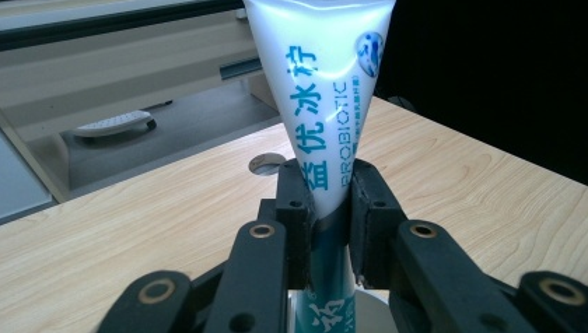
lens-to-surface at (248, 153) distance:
41.8 cm
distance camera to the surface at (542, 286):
5.6 cm
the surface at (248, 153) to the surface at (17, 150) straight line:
112.0 cm
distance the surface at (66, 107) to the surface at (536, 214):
137.1 cm
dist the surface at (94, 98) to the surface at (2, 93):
25.3 cm
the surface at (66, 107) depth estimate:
110.7 cm
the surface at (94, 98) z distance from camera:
114.0 cm
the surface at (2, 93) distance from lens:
99.4 cm
